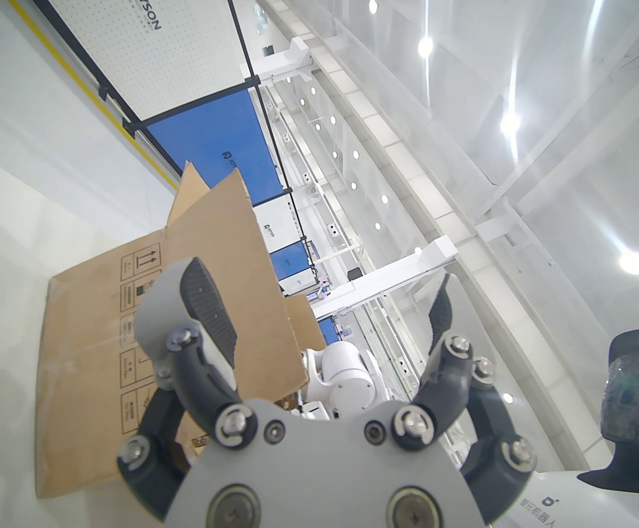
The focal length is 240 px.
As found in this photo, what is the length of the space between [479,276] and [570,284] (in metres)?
1.826

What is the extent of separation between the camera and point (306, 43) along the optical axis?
8645 millimetres

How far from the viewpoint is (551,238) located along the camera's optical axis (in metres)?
4.913

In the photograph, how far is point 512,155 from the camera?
4929 mm

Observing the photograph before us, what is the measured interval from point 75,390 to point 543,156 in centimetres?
664.9

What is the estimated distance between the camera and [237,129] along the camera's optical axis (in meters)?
2.311

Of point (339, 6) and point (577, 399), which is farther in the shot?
point (339, 6)

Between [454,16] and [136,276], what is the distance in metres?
7.717

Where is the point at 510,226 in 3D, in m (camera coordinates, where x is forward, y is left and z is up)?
(5.731, -4.535, 0.927)

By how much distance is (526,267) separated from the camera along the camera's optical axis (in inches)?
223.80

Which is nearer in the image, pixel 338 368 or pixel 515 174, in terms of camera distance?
pixel 338 368

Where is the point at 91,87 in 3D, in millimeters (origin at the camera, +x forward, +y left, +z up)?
(1551, 1694, 1265)

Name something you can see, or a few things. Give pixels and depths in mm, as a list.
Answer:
- white rounded arm joint (344, 377): 359 mm
- brown cardboard box (86, 324): 229 mm

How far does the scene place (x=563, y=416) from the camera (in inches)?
193.76

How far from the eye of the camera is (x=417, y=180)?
7007 mm

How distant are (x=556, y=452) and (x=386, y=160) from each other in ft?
30.824

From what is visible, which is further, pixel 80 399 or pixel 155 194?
pixel 155 194

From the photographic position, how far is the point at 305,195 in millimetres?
8918
